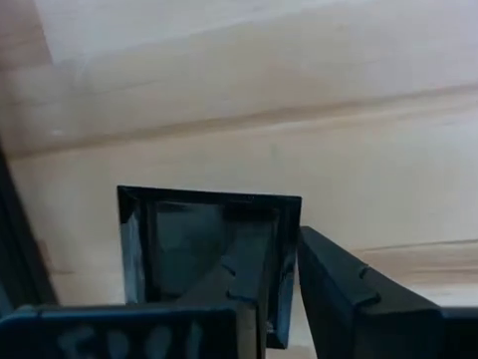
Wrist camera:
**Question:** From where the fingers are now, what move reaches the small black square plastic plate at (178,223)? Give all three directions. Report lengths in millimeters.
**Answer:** Relative to the jaws and in their own frame, the small black square plastic plate is 39 mm left, 0 mm up and 10 mm forward.

